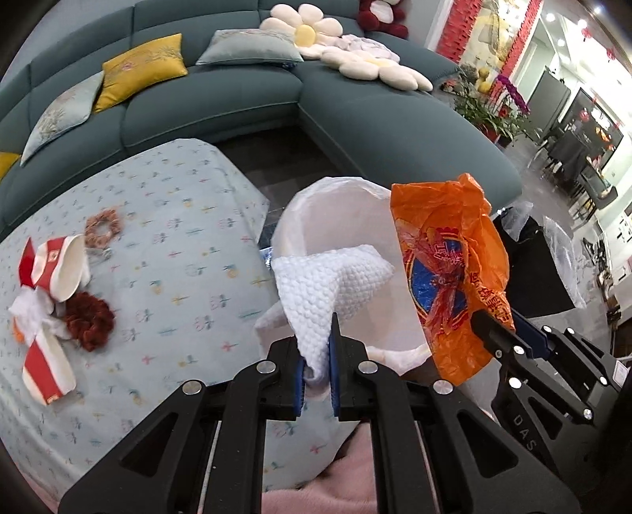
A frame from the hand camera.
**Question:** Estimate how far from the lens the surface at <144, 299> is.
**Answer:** 0.232 meters.

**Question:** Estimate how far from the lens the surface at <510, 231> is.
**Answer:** 0.733 meters.

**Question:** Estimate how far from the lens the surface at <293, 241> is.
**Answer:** 0.266 meters.

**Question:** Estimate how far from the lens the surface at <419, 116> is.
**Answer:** 0.663 meters.

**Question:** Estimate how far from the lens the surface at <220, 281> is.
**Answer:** 0.262 meters.

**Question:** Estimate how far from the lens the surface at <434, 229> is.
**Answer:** 0.165 meters.

